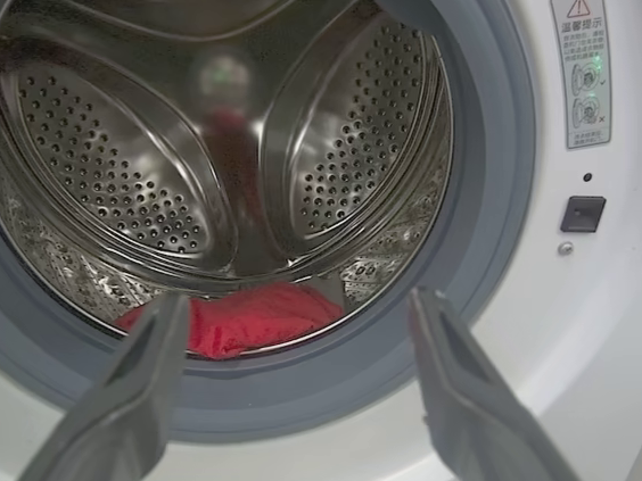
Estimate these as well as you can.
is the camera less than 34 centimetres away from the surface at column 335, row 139 No
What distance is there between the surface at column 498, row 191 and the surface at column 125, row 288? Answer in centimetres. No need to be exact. 51 centimetres
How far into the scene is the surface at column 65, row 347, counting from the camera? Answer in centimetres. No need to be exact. 35 centimetres
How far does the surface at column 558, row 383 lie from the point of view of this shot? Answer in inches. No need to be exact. 15 inches
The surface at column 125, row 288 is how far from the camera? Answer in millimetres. 690 millimetres
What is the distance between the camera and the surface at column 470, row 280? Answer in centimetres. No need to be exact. 34 centimetres
